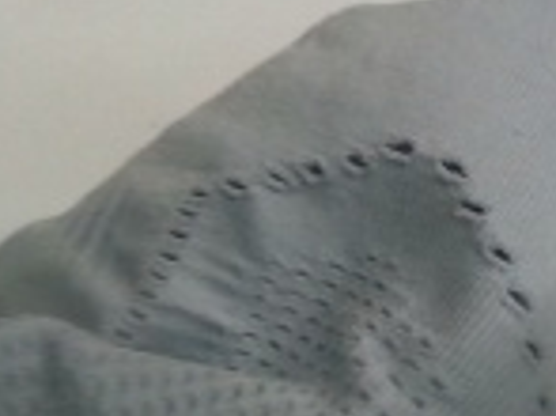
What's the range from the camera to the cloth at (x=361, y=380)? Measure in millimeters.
Depth: 105 mm.
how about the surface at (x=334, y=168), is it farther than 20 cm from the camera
No.
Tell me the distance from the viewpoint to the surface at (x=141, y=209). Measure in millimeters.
127 mm.
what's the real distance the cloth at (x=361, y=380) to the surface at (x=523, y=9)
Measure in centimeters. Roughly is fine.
Looks like 7 cm.
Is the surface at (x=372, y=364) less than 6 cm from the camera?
No.
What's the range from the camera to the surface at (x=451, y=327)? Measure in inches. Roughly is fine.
Depth: 4 in.
